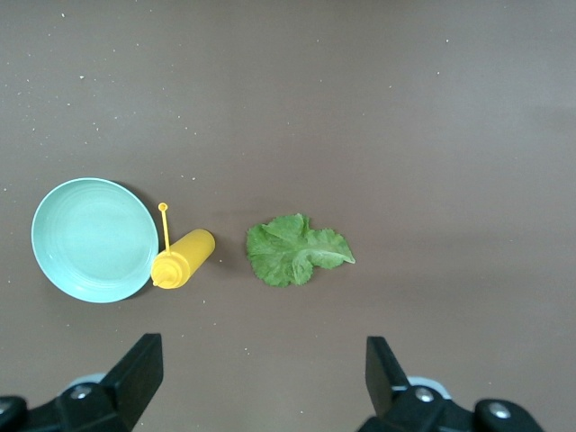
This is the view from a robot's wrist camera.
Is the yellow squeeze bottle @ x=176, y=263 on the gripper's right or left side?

left

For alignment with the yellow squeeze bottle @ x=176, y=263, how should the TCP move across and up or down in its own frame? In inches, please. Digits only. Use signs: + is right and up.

-4.7, -0.9

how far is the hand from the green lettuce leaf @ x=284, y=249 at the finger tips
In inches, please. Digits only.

15.1

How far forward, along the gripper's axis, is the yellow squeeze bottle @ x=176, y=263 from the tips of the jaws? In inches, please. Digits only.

9.6

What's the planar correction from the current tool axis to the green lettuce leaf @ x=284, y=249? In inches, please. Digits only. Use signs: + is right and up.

0.2, -1.4

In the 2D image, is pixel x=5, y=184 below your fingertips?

no

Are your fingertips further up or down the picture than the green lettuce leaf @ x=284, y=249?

down

